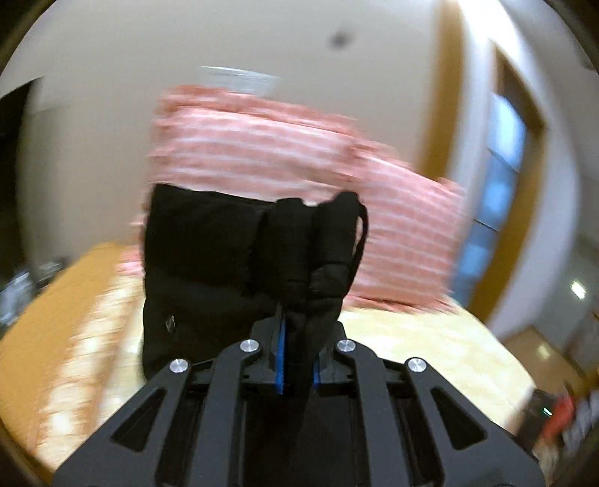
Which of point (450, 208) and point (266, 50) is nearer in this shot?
point (266, 50)

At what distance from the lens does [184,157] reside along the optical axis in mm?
443

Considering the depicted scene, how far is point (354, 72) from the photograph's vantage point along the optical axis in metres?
0.520

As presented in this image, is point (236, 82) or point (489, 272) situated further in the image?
point (489, 272)

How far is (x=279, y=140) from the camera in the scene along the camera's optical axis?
0.493m

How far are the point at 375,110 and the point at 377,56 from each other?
0.199 m

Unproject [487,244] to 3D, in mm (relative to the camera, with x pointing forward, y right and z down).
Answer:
(1344, 1461, 0)

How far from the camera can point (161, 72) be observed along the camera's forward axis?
0.409 m

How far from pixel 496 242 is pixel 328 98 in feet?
5.609

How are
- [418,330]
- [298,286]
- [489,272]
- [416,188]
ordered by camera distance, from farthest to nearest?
[489,272] > [416,188] > [418,330] > [298,286]

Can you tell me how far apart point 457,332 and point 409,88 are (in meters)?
0.771

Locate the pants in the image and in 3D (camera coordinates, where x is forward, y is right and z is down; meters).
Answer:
(209,254), at (0.129, -0.053, 0.006)

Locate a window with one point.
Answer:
(498,187)

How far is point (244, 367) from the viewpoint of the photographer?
65mm

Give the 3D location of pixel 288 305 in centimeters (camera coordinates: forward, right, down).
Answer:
(10.1, -0.5, 2.8)

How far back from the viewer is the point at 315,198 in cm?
53.5

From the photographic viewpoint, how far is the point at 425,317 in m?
0.573

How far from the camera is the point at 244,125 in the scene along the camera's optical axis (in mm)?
471

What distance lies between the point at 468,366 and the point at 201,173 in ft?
2.526
